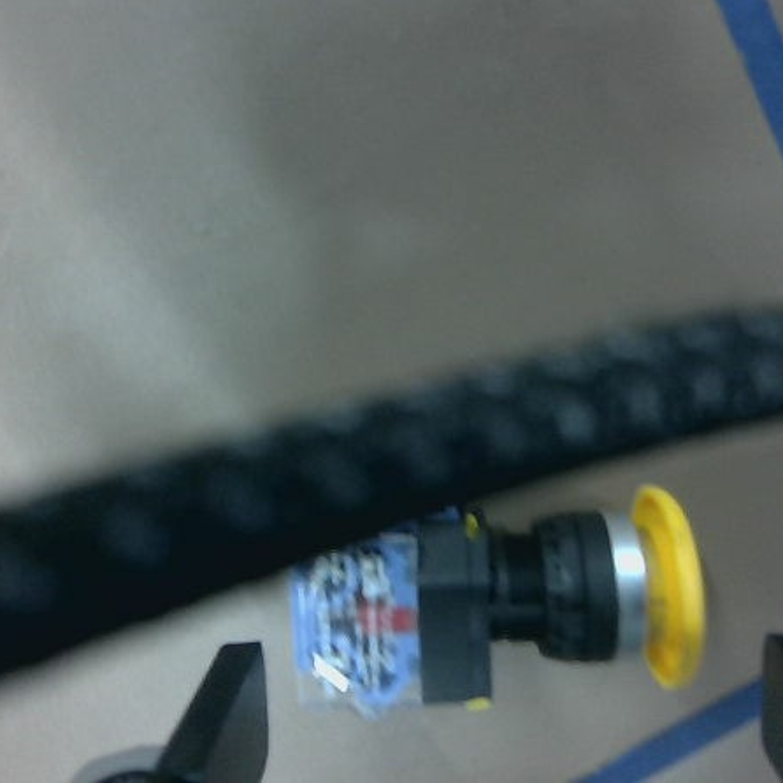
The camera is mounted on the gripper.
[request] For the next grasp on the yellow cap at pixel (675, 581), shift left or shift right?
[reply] right
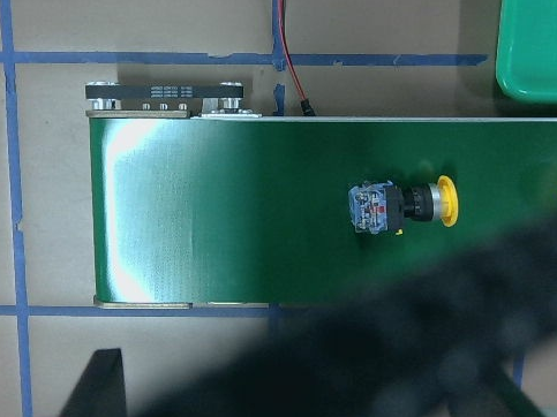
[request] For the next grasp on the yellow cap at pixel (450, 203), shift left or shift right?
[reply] right
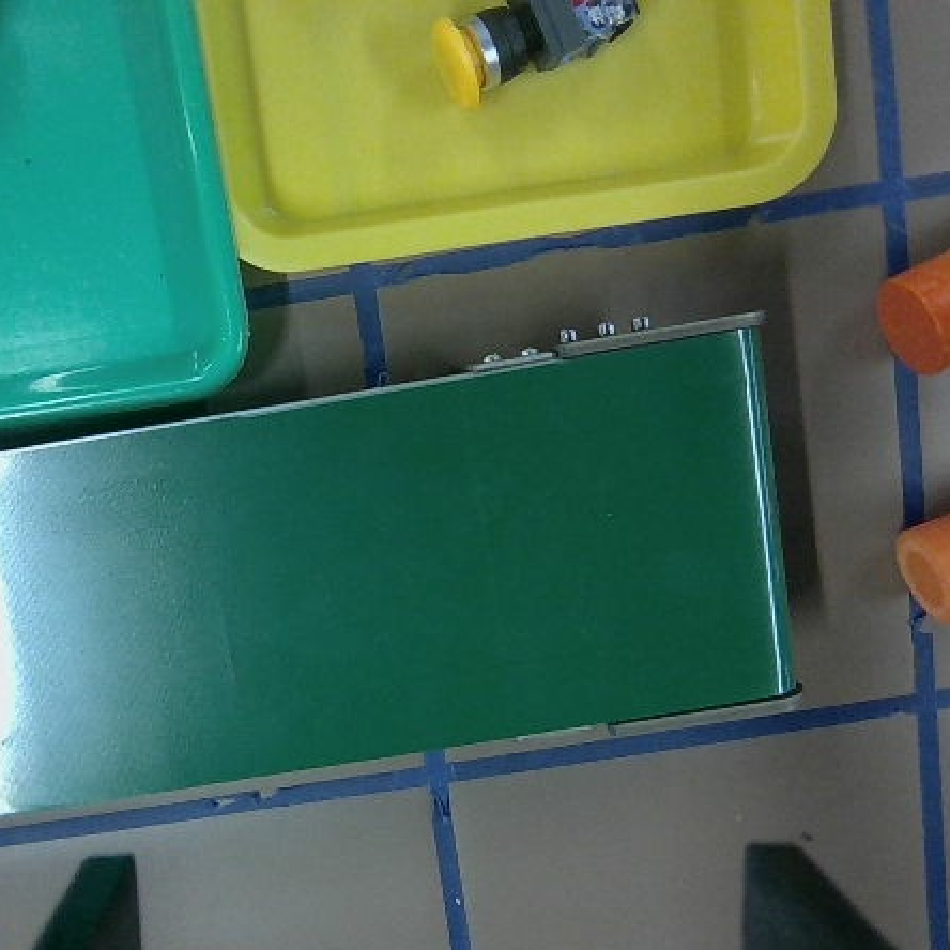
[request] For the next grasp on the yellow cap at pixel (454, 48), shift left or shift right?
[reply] right
